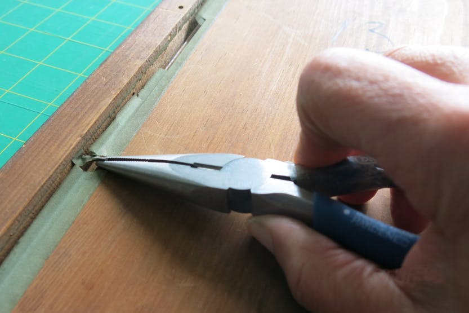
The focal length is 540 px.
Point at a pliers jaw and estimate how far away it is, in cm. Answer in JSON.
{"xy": [217, 181], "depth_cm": 18.3}
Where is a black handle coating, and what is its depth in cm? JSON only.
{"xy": [343, 177], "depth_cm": 17.7}
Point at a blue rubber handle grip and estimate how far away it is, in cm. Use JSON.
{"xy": [361, 233], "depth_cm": 16.5}
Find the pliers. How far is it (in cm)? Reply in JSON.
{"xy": [277, 194], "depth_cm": 17.7}
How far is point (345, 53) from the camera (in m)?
0.156
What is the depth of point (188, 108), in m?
0.225
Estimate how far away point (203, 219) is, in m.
0.193
